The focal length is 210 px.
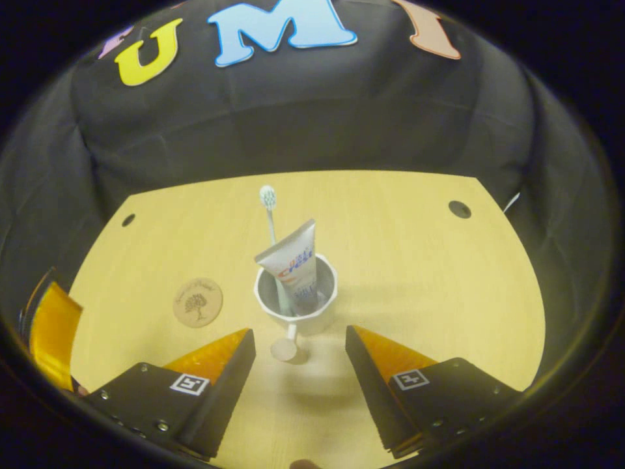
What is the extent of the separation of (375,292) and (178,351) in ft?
0.963

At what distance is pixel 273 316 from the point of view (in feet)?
0.512

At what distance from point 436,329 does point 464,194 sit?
344 mm

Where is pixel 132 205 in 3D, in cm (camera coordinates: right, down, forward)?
(-59.5, -11.7, 49.9)

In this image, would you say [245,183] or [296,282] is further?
[245,183]

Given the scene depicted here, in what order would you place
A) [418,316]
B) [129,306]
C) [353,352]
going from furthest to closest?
[129,306]
[418,316]
[353,352]

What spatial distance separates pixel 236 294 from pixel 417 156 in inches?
21.78

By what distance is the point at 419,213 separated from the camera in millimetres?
345

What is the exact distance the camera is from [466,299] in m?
0.223

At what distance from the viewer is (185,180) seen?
609 millimetres

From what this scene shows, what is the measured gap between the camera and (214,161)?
21.85 inches

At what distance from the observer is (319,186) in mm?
428

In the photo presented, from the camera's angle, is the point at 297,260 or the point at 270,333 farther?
the point at 270,333

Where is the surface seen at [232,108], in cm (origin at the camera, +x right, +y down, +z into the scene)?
(-20.1, -38.0, 42.8)

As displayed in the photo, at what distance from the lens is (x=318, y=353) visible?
0.680 feet

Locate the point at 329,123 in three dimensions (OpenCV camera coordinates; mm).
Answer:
(45, -307, 445)

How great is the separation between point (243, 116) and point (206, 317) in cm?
52.5

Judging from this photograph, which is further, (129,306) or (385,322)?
(129,306)

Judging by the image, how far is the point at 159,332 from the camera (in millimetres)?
224

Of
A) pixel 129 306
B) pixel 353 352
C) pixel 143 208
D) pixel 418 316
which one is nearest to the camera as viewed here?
pixel 353 352

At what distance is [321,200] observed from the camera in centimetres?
39.4

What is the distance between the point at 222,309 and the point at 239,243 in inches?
5.14

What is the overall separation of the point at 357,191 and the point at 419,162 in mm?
253
